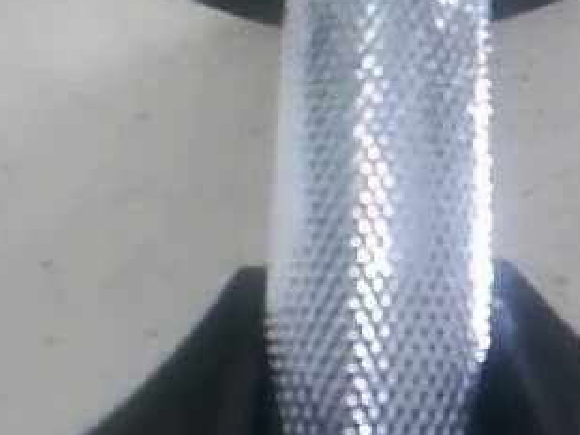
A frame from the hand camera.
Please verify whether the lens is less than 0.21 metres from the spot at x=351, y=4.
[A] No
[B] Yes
[B] Yes
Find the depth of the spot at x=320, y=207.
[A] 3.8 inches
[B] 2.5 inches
[A] 3.8 inches
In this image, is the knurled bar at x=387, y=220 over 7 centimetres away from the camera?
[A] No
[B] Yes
[B] Yes
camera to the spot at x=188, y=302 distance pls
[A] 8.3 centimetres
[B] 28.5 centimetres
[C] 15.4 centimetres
[C] 15.4 centimetres
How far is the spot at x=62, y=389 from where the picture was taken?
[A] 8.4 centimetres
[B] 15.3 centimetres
[B] 15.3 centimetres
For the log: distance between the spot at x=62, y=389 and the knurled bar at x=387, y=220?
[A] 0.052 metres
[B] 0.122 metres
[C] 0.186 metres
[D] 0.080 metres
[D] 0.080 metres
